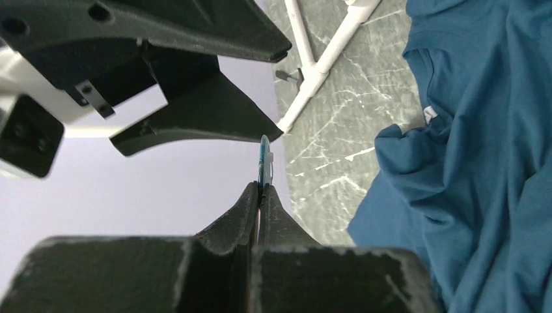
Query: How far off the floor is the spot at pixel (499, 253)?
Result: Its height is 1.9 centimeters.
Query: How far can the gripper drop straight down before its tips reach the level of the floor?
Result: The tips are 24.8 centimeters up.
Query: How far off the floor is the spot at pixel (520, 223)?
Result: Its height is 2.8 centimeters.
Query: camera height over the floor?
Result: It's 29.5 centimeters up.
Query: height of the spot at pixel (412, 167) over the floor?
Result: Its height is 7.0 centimeters.
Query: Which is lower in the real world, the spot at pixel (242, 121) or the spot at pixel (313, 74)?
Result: The spot at pixel (313, 74) is lower.
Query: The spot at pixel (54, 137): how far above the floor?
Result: It's 36.4 centimeters up.
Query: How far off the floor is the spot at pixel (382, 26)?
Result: Its height is 0.0 centimeters.
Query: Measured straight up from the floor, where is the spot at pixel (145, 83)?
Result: It's 30.7 centimeters up.
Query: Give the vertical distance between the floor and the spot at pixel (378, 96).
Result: Its height is 0.0 centimeters.
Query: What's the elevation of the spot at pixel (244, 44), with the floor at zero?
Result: Its height is 26.0 centimeters.
